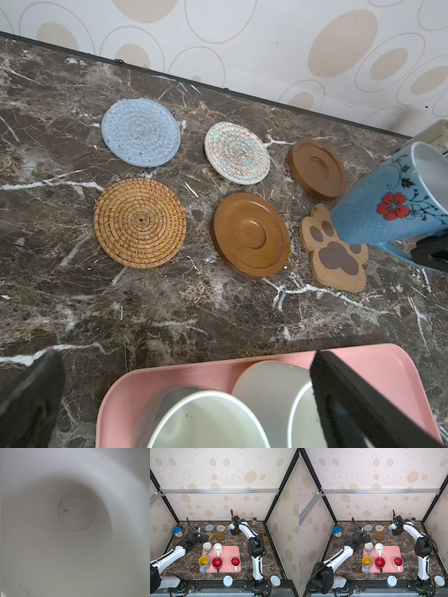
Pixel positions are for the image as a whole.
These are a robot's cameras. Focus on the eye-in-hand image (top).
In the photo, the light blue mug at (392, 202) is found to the right of the gripper.
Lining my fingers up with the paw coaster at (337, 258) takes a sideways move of 22 cm right.
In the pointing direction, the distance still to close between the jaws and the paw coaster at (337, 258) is 24 cm.
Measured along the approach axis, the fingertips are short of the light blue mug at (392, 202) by 17 cm.
